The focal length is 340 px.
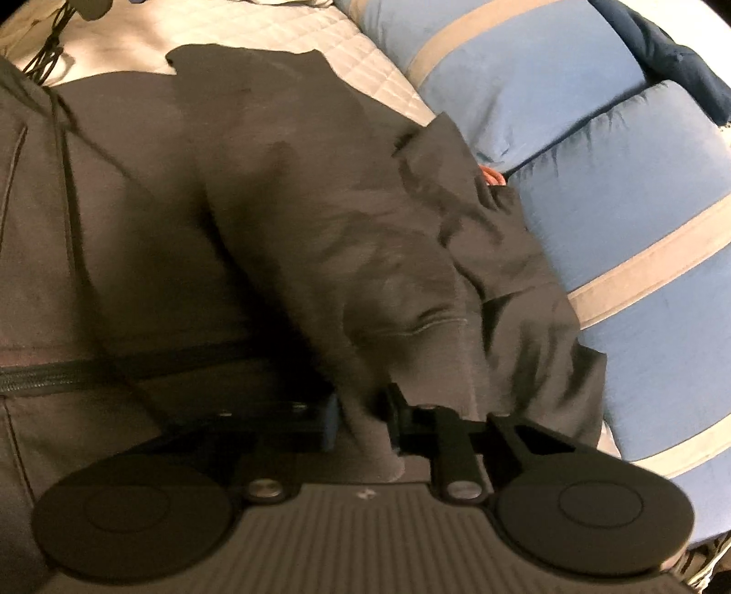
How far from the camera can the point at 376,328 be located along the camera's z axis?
0.563ft

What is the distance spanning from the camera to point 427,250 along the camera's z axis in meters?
0.211

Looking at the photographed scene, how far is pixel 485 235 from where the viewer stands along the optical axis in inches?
9.83

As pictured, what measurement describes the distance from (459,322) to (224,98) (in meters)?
0.207

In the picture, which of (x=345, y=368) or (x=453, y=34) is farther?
(x=453, y=34)

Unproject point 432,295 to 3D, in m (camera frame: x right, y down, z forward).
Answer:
(0.040, -0.008, 0.191)

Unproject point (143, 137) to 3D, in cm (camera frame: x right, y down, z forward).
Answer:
(-12.5, -9.8, 14.6)

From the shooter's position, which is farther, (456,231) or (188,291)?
(456,231)

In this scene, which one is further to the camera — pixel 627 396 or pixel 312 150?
pixel 627 396

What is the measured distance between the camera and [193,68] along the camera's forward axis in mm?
180

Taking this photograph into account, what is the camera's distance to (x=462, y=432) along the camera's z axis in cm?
7.9

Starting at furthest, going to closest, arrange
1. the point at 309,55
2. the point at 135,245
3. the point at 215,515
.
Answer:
the point at 309,55 → the point at 135,245 → the point at 215,515

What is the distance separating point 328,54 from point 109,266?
1.308 ft

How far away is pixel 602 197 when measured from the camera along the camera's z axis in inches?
11.46

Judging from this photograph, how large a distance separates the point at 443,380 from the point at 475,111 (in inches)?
13.93

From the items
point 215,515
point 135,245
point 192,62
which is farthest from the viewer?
point 192,62

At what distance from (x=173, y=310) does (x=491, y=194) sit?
26.5 centimetres

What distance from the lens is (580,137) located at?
0.989 ft

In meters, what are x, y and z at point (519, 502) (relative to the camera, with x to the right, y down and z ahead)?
(0.028, 0.034, 0.049)

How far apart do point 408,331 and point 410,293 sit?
0.92 inches

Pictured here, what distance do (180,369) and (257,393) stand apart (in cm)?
3.5

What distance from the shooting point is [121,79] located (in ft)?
0.481

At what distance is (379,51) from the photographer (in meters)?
0.426
